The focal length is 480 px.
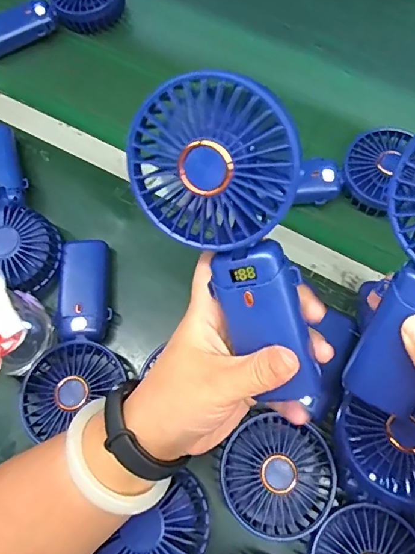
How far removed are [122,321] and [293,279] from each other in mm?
249

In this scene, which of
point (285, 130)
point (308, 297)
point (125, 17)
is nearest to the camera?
point (285, 130)

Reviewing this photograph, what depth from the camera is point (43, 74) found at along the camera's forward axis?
573mm

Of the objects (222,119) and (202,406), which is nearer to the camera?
(222,119)

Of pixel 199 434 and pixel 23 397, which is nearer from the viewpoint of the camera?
pixel 199 434

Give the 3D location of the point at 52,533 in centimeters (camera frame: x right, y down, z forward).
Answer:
(-9.9, 16.2, 31.4)

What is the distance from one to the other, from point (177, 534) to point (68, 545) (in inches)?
3.20

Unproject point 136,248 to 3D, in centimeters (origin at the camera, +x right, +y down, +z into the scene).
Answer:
(-7.3, -2.9, 48.4)

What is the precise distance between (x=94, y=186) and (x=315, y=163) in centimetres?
22.9

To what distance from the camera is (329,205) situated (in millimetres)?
497

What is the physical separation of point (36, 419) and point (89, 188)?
0.749 ft

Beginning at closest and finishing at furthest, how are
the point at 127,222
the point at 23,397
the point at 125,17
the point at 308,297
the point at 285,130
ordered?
the point at 285,130, the point at 308,297, the point at 23,397, the point at 127,222, the point at 125,17

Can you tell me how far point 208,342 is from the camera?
0.278 meters

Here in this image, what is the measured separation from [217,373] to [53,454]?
131 mm

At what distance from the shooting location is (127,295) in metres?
0.473

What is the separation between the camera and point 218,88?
0.709 feet

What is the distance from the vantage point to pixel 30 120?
1.710 ft

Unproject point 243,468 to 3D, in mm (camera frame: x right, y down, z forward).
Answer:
(30, 157, 406)

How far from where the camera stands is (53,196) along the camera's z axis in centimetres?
50.4

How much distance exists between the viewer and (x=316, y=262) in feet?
1.558

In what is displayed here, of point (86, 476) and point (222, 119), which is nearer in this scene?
point (222, 119)

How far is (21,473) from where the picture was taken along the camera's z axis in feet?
1.059

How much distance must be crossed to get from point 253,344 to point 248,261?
0.050 metres
